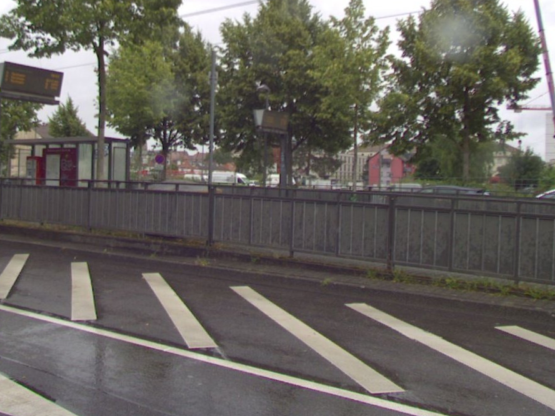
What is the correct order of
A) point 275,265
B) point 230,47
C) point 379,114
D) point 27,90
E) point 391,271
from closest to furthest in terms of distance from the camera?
1. point 391,271
2. point 275,265
3. point 27,90
4. point 230,47
5. point 379,114

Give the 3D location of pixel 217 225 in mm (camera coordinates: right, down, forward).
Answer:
(-936, 266, 9559)

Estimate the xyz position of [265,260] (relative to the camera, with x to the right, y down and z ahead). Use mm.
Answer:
(-190, 719, 8888)

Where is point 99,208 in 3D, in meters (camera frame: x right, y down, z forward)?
(-3.21, 0.01, 10.94)

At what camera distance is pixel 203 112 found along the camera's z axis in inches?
1580

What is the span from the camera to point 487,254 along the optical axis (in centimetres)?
751

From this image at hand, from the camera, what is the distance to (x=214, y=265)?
29.4 ft

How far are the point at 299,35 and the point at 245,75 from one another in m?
3.50

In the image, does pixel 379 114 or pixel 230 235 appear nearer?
pixel 230 235

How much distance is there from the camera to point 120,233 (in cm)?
1100

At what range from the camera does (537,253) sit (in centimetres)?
733

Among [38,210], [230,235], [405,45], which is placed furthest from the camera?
[405,45]

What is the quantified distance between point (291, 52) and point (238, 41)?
3.75 meters

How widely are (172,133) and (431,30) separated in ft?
60.6

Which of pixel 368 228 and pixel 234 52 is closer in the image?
pixel 368 228

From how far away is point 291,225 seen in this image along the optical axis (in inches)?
347

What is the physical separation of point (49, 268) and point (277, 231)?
5228 millimetres

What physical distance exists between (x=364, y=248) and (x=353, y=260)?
10.2 inches

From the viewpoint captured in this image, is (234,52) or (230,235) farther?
(234,52)

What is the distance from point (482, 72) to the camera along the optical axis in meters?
30.2

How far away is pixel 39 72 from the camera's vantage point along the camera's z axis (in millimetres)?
13651

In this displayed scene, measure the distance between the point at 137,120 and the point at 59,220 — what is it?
614 inches

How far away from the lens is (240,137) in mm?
37723
